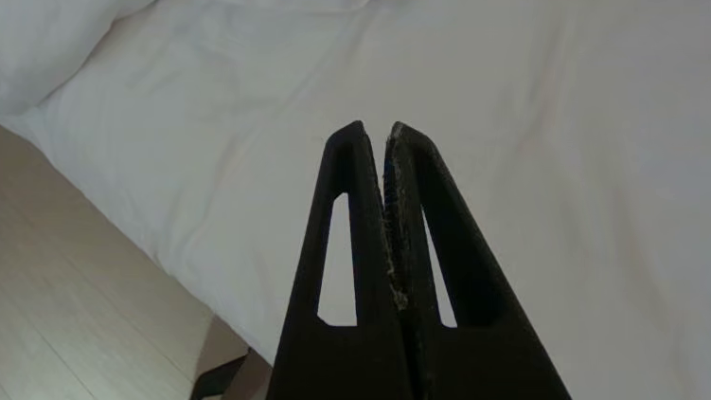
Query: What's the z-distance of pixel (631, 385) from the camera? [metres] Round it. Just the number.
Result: 0.25
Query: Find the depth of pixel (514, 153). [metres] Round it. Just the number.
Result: 0.28
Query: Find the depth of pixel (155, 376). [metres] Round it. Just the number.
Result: 1.25
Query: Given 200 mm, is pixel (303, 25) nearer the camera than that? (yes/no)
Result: no
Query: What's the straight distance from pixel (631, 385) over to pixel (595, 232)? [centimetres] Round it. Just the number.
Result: 6
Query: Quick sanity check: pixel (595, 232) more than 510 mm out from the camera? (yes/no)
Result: no
